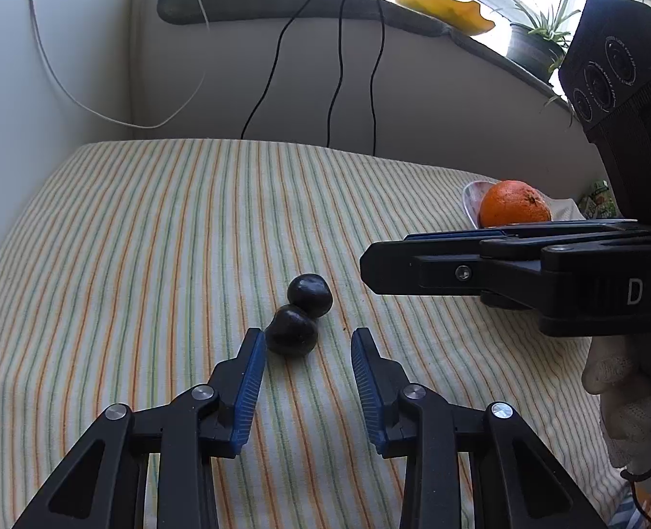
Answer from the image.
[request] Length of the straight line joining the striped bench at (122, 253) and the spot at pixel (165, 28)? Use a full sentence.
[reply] A string stretched from the striped bench at (122, 253) to the spot at pixel (165, 28) would measure 35.4 cm.
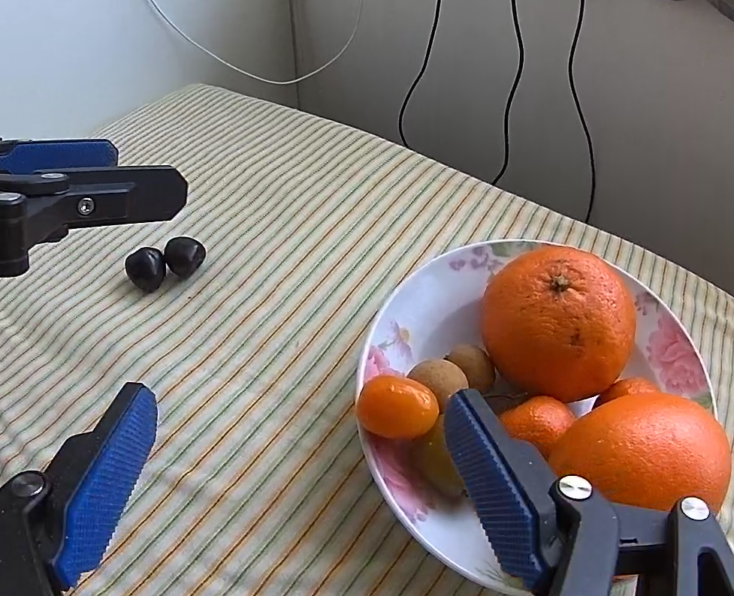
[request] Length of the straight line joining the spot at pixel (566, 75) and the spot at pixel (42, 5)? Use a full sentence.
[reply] A string stretched from the spot at pixel (566, 75) to the spot at pixel (42, 5) would measure 49.0 cm.
